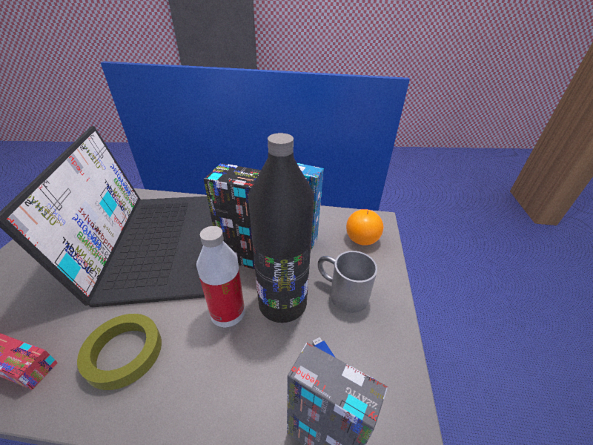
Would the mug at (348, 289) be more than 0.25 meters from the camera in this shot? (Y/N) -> Y.
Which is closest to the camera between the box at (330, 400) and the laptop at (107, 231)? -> The box, by the look of it.
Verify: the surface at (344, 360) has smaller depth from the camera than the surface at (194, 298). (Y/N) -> Y.
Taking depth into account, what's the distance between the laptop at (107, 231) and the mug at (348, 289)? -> Somewhere around 0.493 meters.
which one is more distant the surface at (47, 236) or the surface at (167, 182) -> The surface at (167, 182).
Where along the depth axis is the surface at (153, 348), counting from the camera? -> 0.446 meters.
